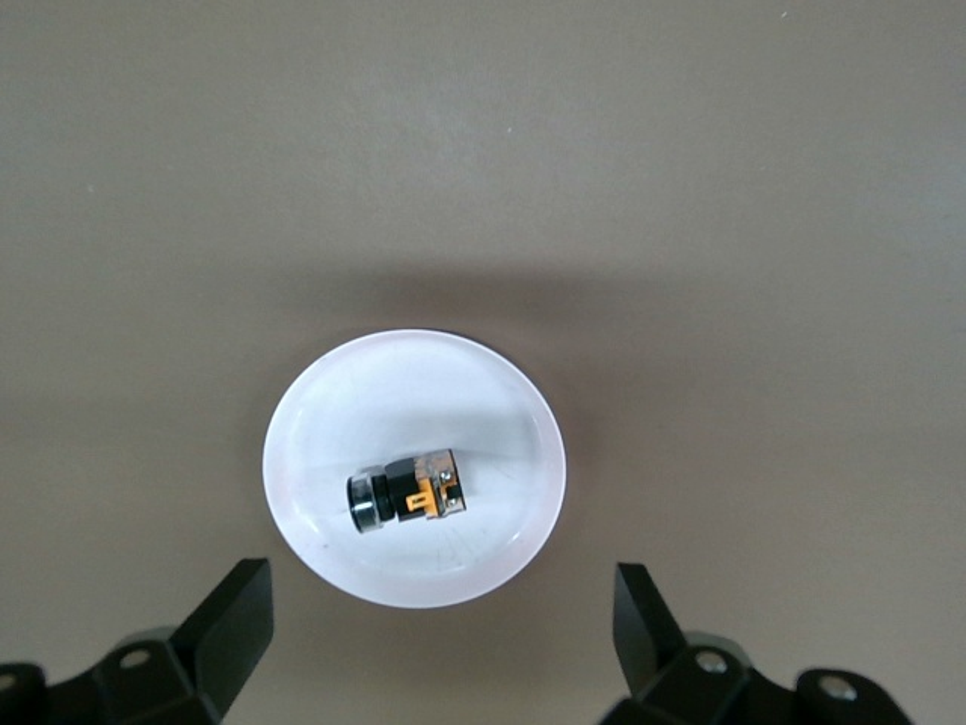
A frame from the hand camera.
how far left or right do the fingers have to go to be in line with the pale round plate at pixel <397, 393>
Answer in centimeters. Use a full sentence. To be in line with the pale round plate at pixel <397, 393>, the fingertips should slide 4.2 centimeters left.
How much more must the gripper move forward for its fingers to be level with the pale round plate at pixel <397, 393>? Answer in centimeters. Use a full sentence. The axial distance from the jaws to the pale round plate at pixel <397, 393> is 20.1 centimeters.
